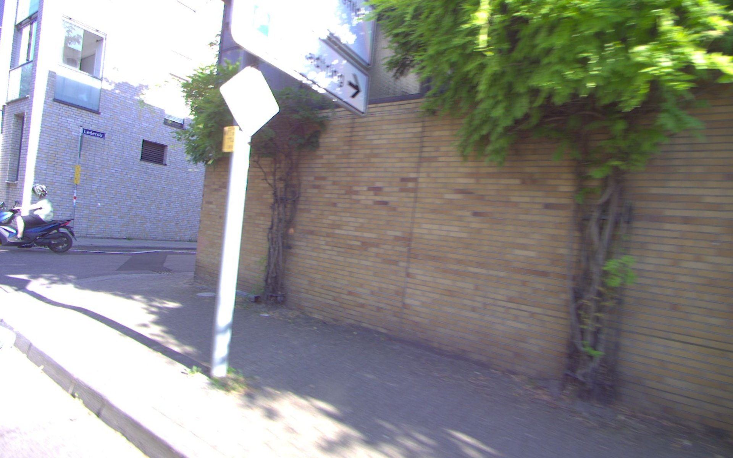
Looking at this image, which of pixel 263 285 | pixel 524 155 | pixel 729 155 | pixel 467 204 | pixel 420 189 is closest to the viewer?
pixel 729 155

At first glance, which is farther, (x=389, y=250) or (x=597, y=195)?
(x=389, y=250)

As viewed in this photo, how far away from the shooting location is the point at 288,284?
18.8 ft

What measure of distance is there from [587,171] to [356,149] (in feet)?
9.16

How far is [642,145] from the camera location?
10.3 ft

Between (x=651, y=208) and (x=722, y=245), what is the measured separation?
557 millimetres

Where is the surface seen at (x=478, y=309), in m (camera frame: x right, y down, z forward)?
(1.21, 0.74, 4.10)

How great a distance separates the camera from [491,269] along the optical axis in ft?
13.3

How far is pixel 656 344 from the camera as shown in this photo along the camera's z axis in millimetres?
3237

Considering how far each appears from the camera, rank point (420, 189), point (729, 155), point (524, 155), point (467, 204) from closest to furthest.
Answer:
point (729, 155), point (524, 155), point (467, 204), point (420, 189)

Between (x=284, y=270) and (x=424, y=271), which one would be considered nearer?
(x=424, y=271)

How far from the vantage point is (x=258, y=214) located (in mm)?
6188

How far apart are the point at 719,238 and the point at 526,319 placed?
5.45 feet

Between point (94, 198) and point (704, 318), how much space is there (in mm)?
16429

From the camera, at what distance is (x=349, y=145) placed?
520 cm

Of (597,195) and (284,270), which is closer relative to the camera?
(597,195)

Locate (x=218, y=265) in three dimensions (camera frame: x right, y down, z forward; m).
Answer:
(-2.65, 0.45, 6.68)

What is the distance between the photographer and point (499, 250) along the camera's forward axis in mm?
4003

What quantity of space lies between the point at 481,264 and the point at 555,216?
86cm

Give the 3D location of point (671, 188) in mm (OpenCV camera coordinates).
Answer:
(2611, -419, 3239)

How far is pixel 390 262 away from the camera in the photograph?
4.75 metres

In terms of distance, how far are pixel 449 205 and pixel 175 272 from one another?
7.49 meters

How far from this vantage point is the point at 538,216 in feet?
12.5
